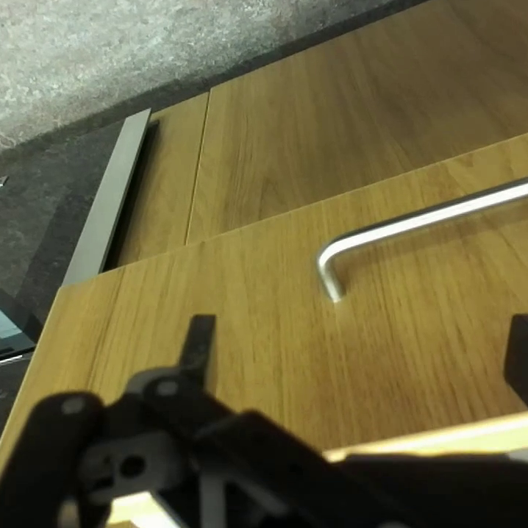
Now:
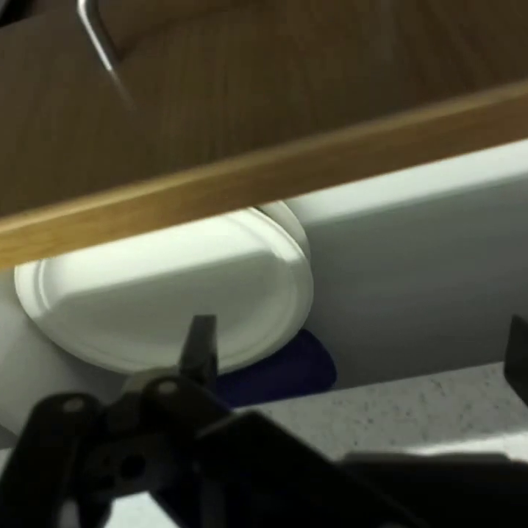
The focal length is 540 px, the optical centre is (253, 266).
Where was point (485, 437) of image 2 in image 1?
out of view
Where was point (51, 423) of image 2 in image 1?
on the gripper
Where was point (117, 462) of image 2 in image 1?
on the gripper
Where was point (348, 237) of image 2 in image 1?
hidden
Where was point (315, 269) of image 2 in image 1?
hidden
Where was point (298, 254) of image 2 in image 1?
hidden
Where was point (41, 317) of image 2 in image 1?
hidden
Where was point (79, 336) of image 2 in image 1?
hidden
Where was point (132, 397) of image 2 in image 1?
on the gripper
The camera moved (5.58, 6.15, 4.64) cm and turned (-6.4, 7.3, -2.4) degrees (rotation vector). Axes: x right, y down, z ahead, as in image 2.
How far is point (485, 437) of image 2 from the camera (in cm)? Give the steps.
In image 1: out of view, so can't triangulate
Depth ≈ 19.9 cm
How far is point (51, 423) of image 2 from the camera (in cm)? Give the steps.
In image 1: it moves with the camera, so can't triangulate
Depth ≈ 10.3 cm
